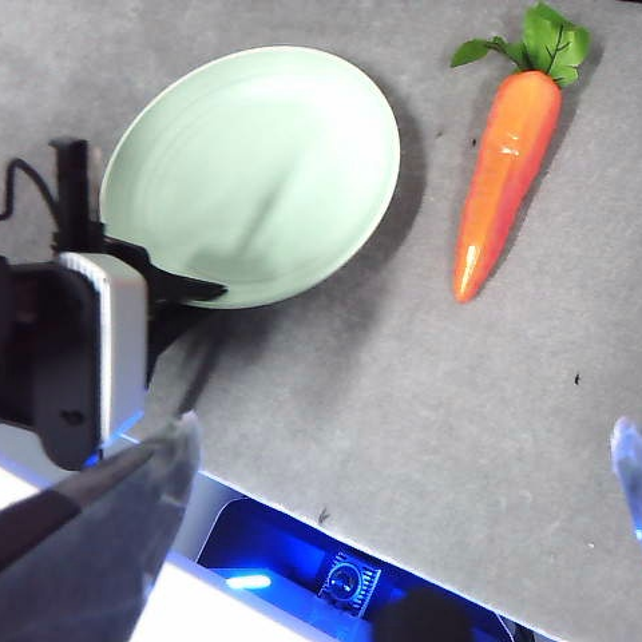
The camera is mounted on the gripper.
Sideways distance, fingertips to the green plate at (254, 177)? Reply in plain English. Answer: Probably 107 millimetres left.
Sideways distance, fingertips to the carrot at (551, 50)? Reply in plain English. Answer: Probably 84 millimetres right.
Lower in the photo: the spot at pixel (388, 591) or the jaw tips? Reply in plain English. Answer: The spot at pixel (388, 591) is lower in the photo.
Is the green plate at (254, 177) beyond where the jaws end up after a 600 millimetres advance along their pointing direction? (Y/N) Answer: N
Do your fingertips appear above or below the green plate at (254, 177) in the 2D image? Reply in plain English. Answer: The fingertips appear below the green plate at (254, 177) in the 2D image.
